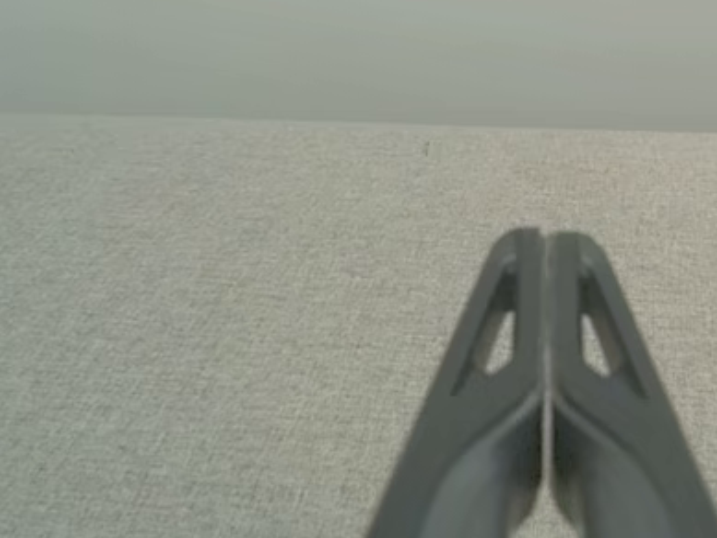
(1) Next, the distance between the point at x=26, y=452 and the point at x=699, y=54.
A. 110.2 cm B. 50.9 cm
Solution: B.
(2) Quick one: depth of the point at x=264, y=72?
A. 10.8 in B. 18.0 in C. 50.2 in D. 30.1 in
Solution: D.
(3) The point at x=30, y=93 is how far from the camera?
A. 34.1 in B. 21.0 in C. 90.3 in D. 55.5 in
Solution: A.
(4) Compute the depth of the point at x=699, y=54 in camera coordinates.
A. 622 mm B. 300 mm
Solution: A.
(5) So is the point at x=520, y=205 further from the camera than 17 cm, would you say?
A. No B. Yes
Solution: B.
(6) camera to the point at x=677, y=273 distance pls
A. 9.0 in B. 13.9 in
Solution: B.
